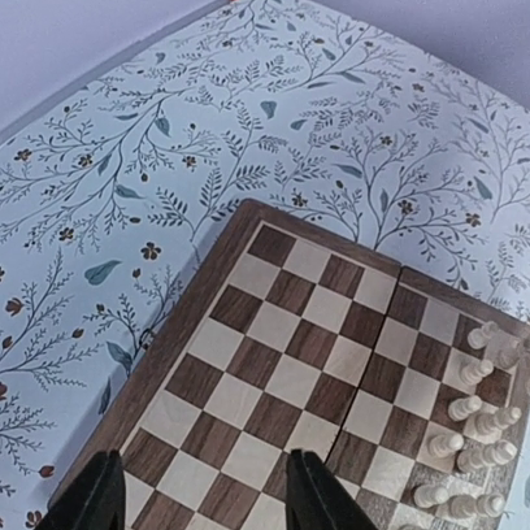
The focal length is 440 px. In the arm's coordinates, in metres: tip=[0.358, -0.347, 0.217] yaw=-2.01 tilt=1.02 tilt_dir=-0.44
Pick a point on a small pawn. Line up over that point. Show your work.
Small pawn: pixel (472, 373)
Where the gripper would land: (209, 492)
Offset right in the image ≈ 0.189 m
Offset up in the image ≈ 0.062 m
Image right, in the arm's axes = (cos(yaw), sin(yaw)) = (cos(-2.01), sin(-2.01)) = (-0.425, -0.905)
Image up, in the arm's axes = (-sin(yaw), cos(yaw)) = (0.905, -0.425)
Move = offset right × image right + offset up × image up = 0.189 × (-0.425, -0.905) + 0.062 × (0.905, -0.425) = (-0.024, -0.197) m
Target = tip + move = (0.358, -0.347) + (-0.024, -0.197) = (0.334, -0.544) m
Distance to move = √((-0.024)² + (-0.197)²) = 0.198 m
Lined up to begin with (within 0.02 m)? 0.198 ≥ 0.02, so no
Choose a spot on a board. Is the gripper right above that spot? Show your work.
Board: pixel (302, 340)
Where the gripper would land: (209, 492)
Offset right in the image ≈ 0.065 m
Offset up in the image ≈ 0.101 m
Image right, in the arm's axes = (cos(yaw), sin(yaw)) = (cos(-2.01), sin(-2.01)) = (-0.425, -0.905)
Image up, in the arm's axes = (-sin(yaw), cos(yaw)) = (0.905, -0.425)
Move = offset right × image right + offset up × image up = 0.065 × (-0.425, -0.905) + 0.101 × (0.905, -0.425) = (0.064, -0.102) m
Target = tip + move = (0.358, -0.347) + (0.064, -0.102) = (0.422, -0.449) m
Distance to move = √(0.064² + (-0.102)²) = 0.120 m
Lined up (within 0.02 m)? 0.120 ≥ 0.02, so no
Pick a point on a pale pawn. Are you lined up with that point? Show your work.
Pale pawn: pixel (429, 496)
Where the gripper would land: (209, 492)
Offset right in the image ≈ 0.144 m
Offset up in the image ≈ -0.018 m
Image right, in the arm's axes = (cos(yaw), sin(yaw)) = (cos(-2.01), sin(-2.01)) = (-0.425, -0.905)
Image up, in the arm's axes = (-sin(yaw), cos(yaw)) = (0.905, -0.425)
Move = offset right × image right + offset up × image up = 0.144 × (-0.425, -0.905) + (-0.018) × (0.905, -0.425) = (-0.077, -0.123) m
Target = tip + move = (0.358, -0.347) + (-0.077, -0.123) = (0.281, -0.470) m
Distance to move = √((-0.077)² + (-0.123)²) = 0.145 m
Lined up (within 0.02 m)? 0.145 ≥ 0.02, so no
